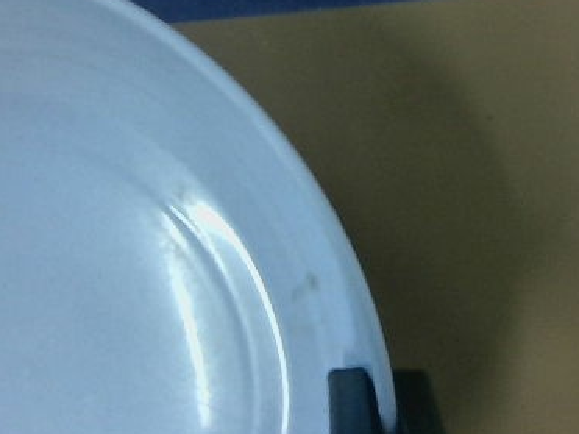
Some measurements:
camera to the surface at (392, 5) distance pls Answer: 174 mm
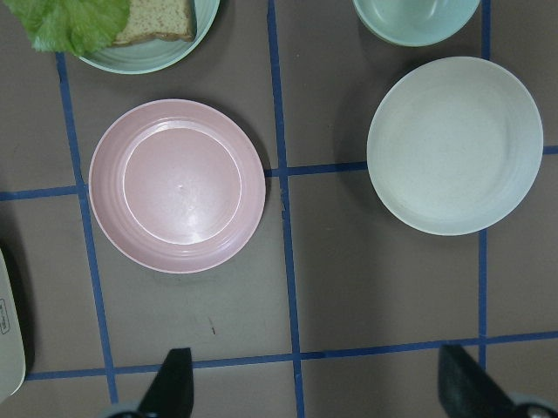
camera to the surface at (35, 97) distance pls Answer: 469 mm
